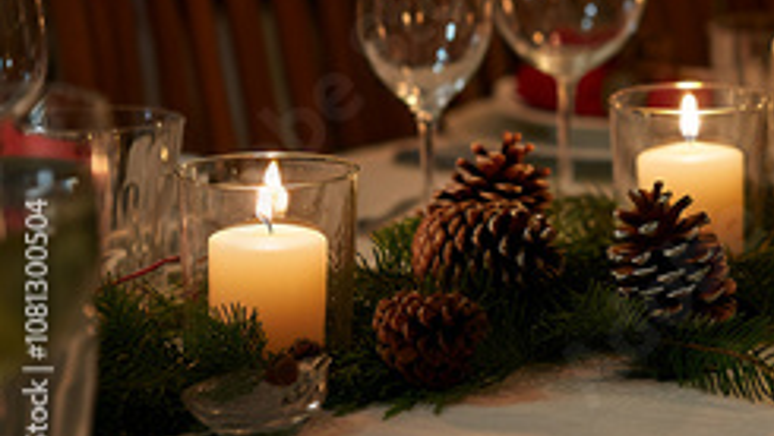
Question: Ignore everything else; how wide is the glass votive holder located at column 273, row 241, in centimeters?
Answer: It's about 9.8 cm across.

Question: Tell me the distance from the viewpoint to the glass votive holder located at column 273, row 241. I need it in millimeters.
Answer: Estimated at 1315 mm.

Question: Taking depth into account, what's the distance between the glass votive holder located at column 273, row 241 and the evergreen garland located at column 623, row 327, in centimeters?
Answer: It's about 17.9 cm.

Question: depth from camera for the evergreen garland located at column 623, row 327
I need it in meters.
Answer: Maybe 1.370 m.

